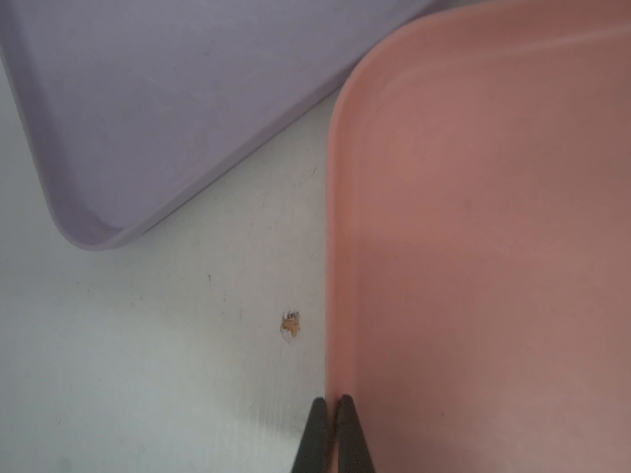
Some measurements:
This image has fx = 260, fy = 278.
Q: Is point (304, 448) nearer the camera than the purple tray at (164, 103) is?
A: Yes
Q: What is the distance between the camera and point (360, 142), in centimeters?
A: Approximately 10.6 cm
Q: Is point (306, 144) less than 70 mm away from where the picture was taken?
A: No
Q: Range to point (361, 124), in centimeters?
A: Approximately 10.6 cm
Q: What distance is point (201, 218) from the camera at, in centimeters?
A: Approximately 12.2 cm
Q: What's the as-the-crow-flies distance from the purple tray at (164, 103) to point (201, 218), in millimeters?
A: Approximately 59 mm
